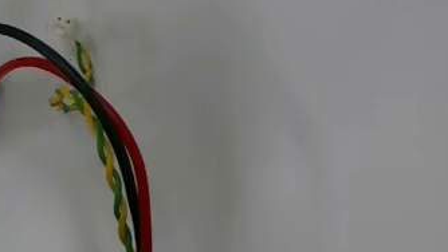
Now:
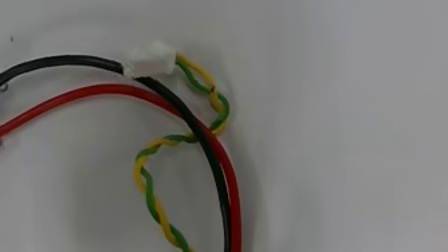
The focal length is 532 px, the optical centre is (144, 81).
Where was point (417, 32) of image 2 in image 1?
[222, 3]
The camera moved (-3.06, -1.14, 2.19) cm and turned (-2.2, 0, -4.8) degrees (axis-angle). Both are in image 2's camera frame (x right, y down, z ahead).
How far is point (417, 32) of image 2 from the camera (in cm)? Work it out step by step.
In image 1: (222, 3)
Lens distortion: small
Corrected for the turn = (222, 3) rotated by (2.2, 0, 4.8) degrees = (230, -11)
Disparity in x = 230 − 417 = -187 px
Pixels from centre = 230 − 144 = 86 px
Depth = (focal length × move right − pixels from centre × move ahead) ÷ disparity = (532 × (-3.06) − 86 × 2.19) ÷ (-187) = (-1627.92 − 188.34) ÷ (-187) = -1816.26 ÷ (-187) = 9.7 cm
